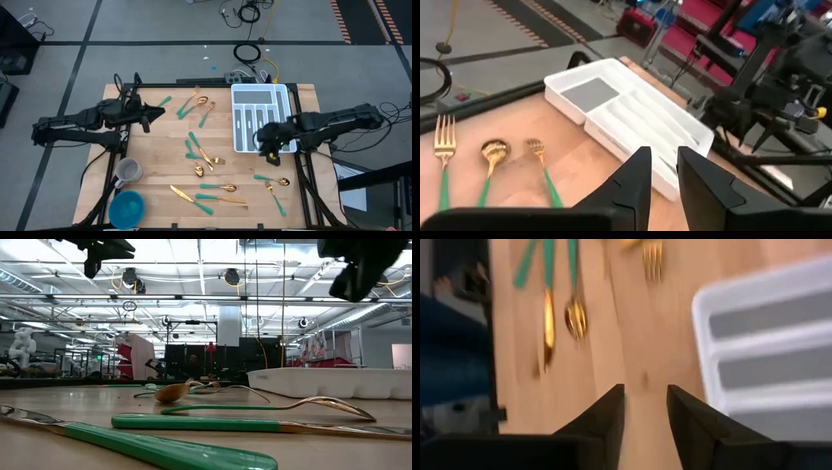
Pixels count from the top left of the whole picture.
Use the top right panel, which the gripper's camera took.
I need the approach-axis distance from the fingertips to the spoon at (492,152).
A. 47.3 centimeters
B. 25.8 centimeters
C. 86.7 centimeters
B

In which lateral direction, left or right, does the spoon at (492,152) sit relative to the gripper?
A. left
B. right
A

